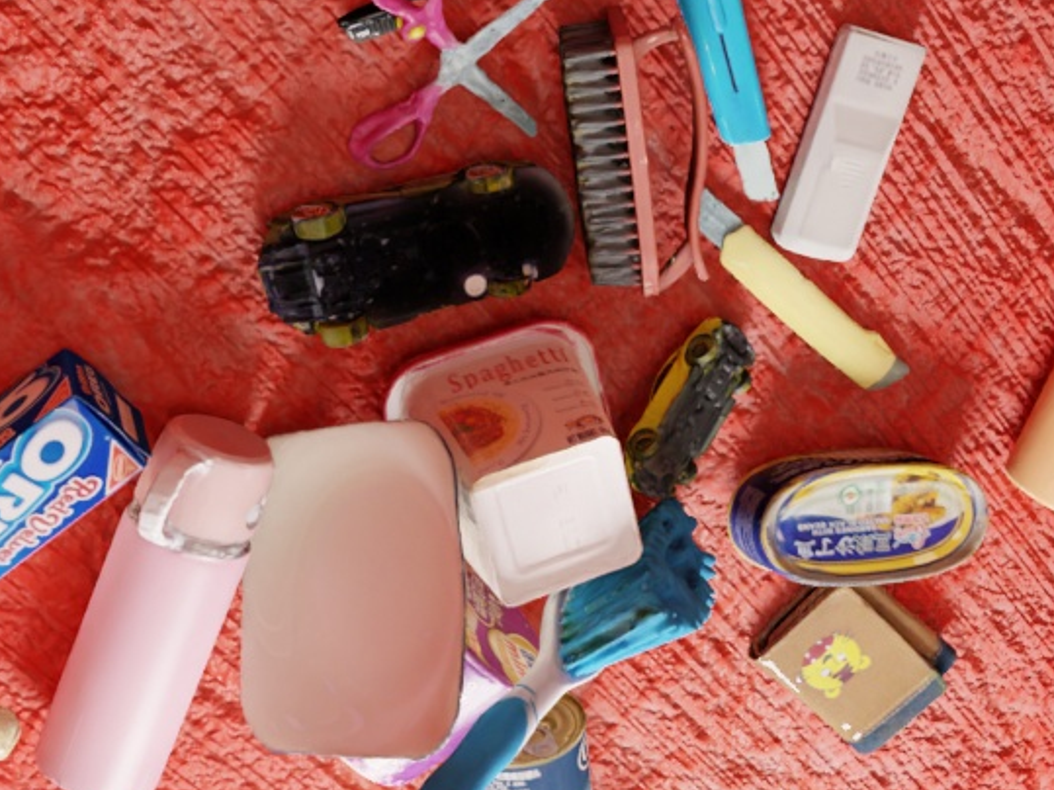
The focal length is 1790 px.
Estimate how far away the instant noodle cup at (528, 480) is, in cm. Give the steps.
Opposite edges: (473, 341), (564, 589)
Actual span ≈ 13.4 cm
Span in pixels = √((564 − 473)² + (589 − 341)²) = 264 px
Distance from the camera = focal length × actual span ÷ span in pixels = 1790 × 13.4 ÷ 264 = 90.9 cm
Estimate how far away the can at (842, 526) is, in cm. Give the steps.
Opposite edges: (728, 523), (988, 521)
Actual span ≈ 15.0 cm
Span in pixels = √((988 − 728)² + (523 − 521)²) = 260 px
Distance from the camera = focal length × actual span ÷ span in pixels = 1790 × 15.0 ÷ 260 = 103.3 cm
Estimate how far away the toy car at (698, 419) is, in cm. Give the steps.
Opposite edges: (735, 325), (637, 491)
Actual span ≈ 10.5 cm
Span in pixels = √((735 − 637)² + (491 − 325)²) = 193 px
Distance from the camera = focal length × actual span ÷ span in pixels = 1790 × 10.5 ÷ 193 = 97.4 cm
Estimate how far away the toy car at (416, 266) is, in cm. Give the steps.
Opposite edges: (265, 298), (572, 206)
Actual span ≈ 15.9 cm
Span in pixels = √((572 − 265)² + (298 − 206)²) = 320 px
Distance from the camera = focal length × actual span ÷ span in pixels = 1790 × 15.9 ÷ 320 = 88.9 cm
